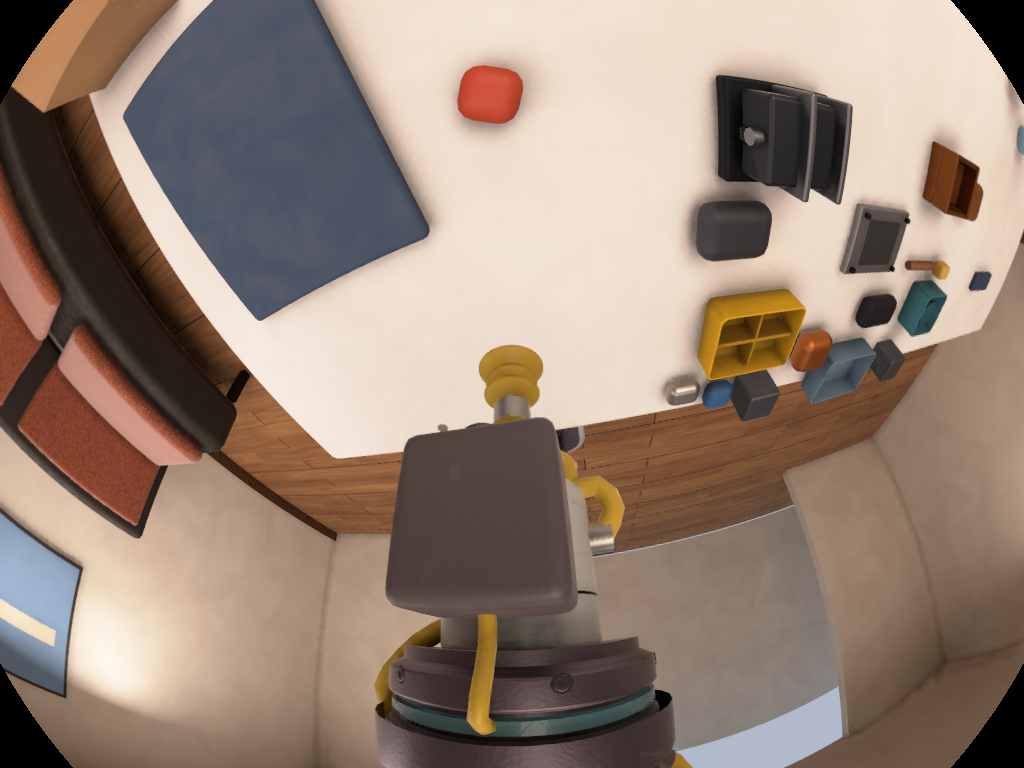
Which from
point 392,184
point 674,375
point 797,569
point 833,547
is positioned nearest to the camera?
point 392,184

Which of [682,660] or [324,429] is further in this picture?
[682,660]

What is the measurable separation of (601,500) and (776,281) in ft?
1.334

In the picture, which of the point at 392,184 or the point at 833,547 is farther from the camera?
the point at 833,547

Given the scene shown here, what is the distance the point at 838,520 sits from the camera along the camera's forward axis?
2.029 m

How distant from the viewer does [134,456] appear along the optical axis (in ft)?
3.264

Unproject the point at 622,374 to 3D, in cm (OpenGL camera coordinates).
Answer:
(14.3, 1.2, -43.9)

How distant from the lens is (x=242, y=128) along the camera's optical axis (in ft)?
0.579

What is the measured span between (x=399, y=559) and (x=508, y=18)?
0.315 m

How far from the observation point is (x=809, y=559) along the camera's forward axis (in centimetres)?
297.4

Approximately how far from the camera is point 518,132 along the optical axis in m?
0.230

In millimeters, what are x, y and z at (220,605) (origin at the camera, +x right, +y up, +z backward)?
(-2097, -1593, -1541)

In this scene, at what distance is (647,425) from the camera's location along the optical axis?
1.820 meters

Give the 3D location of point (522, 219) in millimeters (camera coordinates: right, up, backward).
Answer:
(9, 146, -288)

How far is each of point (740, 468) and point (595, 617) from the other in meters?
2.993

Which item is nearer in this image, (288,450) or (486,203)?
(486,203)

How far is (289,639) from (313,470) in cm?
169.2

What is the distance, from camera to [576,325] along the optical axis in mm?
380

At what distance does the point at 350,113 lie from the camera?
191 mm

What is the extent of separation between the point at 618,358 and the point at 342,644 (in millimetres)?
3531

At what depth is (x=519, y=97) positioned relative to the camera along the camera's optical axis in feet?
0.631

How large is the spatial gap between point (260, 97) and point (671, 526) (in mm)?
4024

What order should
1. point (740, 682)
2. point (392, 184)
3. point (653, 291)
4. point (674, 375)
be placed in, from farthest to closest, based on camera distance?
point (740, 682) → point (674, 375) → point (653, 291) → point (392, 184)
